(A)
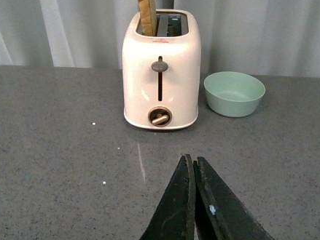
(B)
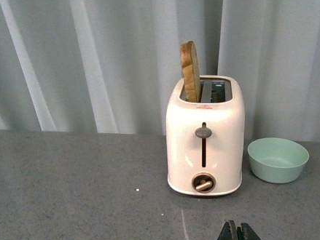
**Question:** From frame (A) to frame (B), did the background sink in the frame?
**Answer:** yes

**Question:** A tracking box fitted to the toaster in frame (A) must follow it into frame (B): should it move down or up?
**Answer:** down

